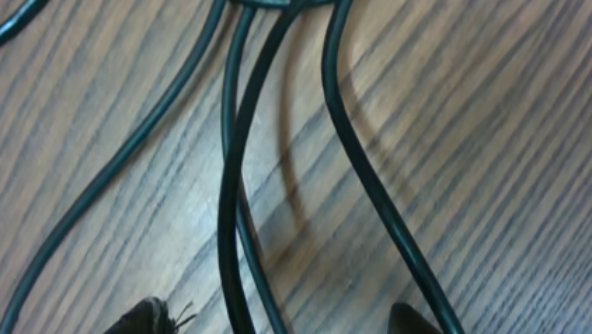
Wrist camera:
What's the distance from my viewpoint to the surface at (93, 35) in centimetres? No need to be exact. -> About 16 cm from the camera.
Checking: how far is the surface at (131, 139) from my camera right now in centimetres? No need to be exact. -> Roughly 16 cm from the viewpoint.
the depth at the surface at (254, 243) in centimetres? No need to be exact. -> The camera is 16 cm from the surface at (254, 243).
Where along the depth axis is the surface at (501, 271), counting from the camera in centimetres? No need to be exact. -> I'd say 15 cm.
I need the actual distance from the surface at (501, 271) to the surface at (271, 223), not the on-screen one. Give it in centimetres. No need to be exact. -> Around 8 cm, point to point.
Work out how far the surface at (394, 159) is from the camera's viewpoint. Give it in centimetres. No need to be exact. -> Depth: 15 cm.
